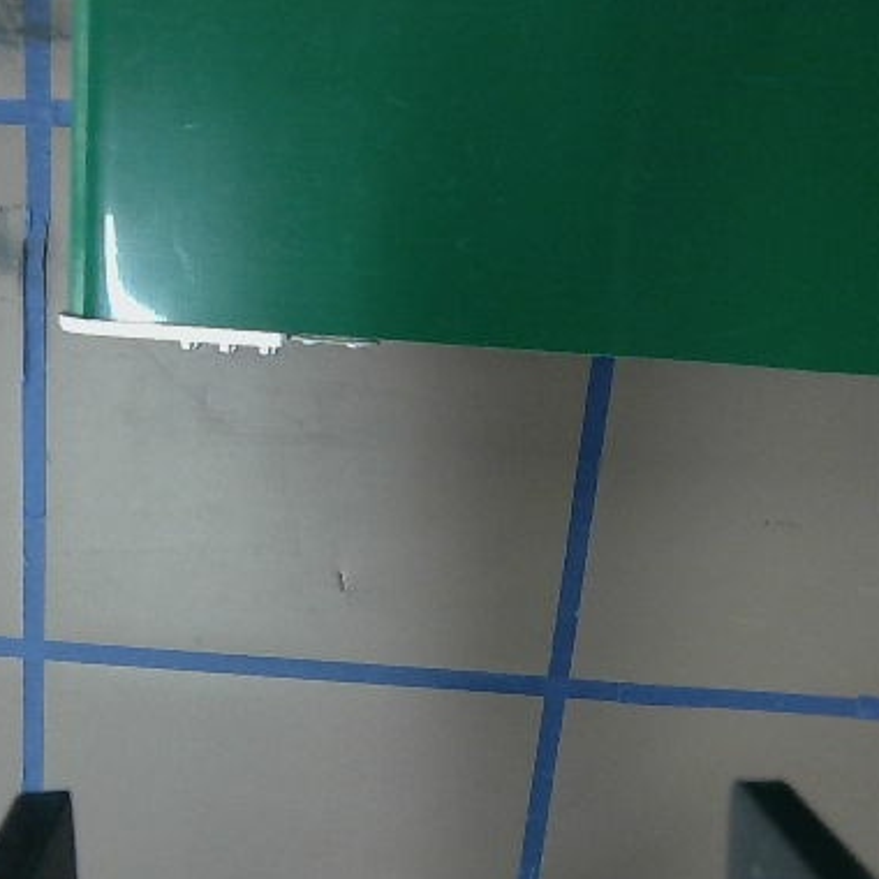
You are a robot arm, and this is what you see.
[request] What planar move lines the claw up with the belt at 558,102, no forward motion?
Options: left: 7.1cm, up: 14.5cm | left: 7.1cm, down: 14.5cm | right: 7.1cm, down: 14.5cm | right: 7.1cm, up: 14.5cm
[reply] right: 7.1cm, up: 14.5cm
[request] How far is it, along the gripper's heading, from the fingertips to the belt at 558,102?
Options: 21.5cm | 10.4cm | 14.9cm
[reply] 21.5cm
